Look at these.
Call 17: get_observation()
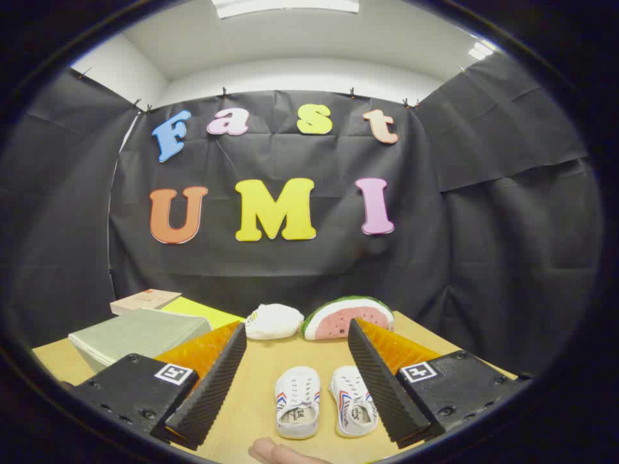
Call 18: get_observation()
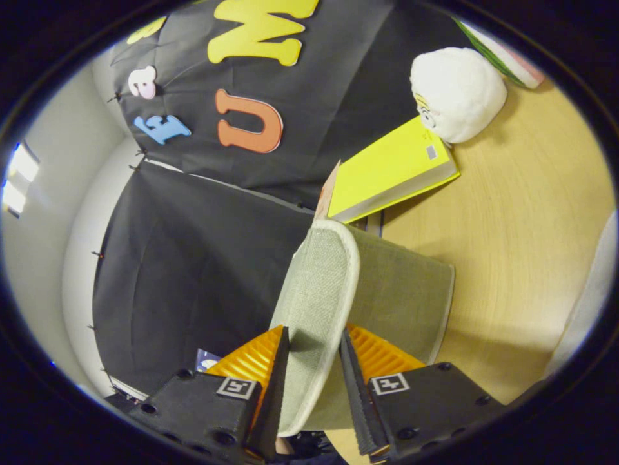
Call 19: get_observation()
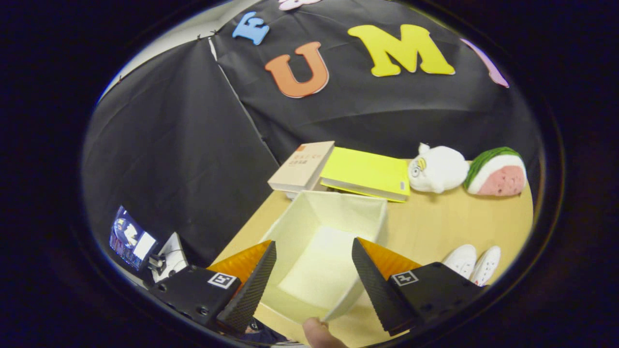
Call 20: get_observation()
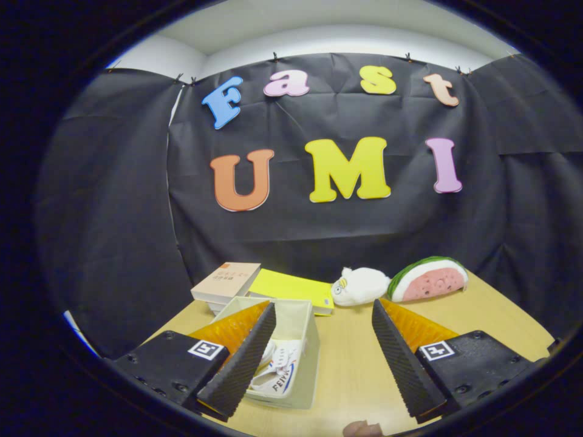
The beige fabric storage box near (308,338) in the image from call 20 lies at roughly 0.287 meters from the camera.
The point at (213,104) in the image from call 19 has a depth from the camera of 0.627 meters.
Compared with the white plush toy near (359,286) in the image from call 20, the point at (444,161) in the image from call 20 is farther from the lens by 0.144 meters.
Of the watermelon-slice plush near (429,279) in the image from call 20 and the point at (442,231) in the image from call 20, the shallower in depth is the watermelon-slice plush near (429,279) in the image from call 20.
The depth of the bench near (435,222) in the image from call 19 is 0.296 meters.
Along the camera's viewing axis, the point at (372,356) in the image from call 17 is 0.091 meters out.
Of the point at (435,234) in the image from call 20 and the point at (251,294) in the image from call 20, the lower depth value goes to the point at (251,294) in the image from call 20.
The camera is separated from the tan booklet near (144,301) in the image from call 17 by 0.461 meters.
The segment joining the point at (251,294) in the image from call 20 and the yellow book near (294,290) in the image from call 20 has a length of 0.136 meters.
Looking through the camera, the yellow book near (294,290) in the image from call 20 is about 0.570 meters away.
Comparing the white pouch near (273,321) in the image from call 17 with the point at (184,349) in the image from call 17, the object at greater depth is the white pouch near (273,321) in the image from call 17.
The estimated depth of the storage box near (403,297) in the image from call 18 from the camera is 0.154 meters.
